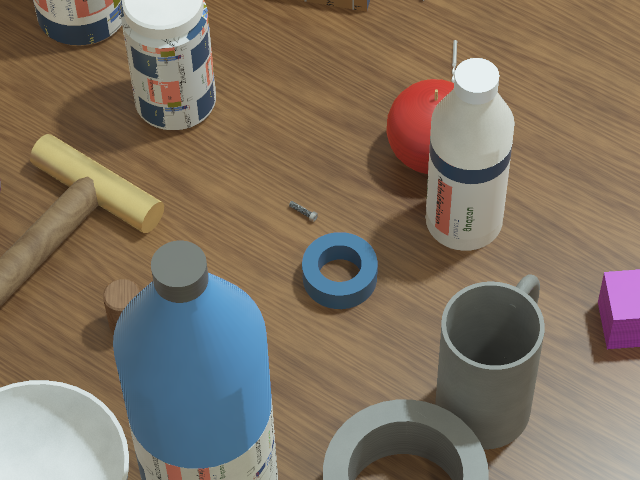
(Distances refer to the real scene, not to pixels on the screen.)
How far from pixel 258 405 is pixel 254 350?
0.05m

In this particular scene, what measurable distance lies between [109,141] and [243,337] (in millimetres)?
432

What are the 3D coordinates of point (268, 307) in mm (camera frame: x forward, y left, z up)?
(1313, 38, -49)

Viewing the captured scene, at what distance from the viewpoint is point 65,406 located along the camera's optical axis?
1.25 meters

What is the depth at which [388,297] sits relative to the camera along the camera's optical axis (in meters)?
1.32

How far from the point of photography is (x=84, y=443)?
48.94 inches

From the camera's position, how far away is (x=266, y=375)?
1047 mm

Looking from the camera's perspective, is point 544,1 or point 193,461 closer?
point 193,461

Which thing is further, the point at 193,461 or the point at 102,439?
the point at 102,439

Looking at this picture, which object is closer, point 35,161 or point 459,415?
point 459,415

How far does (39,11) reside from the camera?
4.714ft

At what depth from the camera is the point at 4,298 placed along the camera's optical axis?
130.5 centimetres

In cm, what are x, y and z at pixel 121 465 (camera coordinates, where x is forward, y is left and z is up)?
(121.4, 13.4, -15.2)

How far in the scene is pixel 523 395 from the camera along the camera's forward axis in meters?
1.20

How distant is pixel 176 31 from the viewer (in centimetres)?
130.8

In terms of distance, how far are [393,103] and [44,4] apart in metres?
0.29

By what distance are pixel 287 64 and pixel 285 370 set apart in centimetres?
28.2
